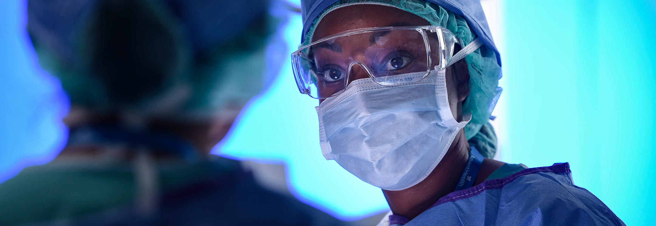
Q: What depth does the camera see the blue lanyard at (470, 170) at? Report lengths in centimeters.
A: 38.3 centimeters
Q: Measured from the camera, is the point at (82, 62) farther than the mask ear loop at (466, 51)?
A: no
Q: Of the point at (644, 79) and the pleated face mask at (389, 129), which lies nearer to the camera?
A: the pleated face mask at (389, 129)
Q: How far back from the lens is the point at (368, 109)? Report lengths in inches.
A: 14.1 inches
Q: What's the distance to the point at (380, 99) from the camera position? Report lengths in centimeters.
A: 36.0 centimeters
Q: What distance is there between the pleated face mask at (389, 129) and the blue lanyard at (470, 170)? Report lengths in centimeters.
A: 9.1 centimeters
